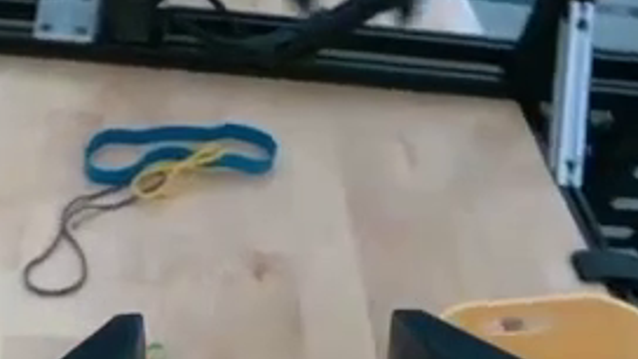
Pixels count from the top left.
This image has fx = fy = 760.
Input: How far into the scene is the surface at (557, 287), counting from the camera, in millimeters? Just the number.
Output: 578
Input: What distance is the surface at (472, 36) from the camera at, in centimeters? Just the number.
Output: 76.7
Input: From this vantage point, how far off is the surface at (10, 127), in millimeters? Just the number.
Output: 563
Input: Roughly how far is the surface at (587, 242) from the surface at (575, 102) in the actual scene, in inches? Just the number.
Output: 5.0
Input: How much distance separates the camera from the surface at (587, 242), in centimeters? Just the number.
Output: 62.3
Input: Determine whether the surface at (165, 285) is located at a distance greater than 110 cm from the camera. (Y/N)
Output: N.
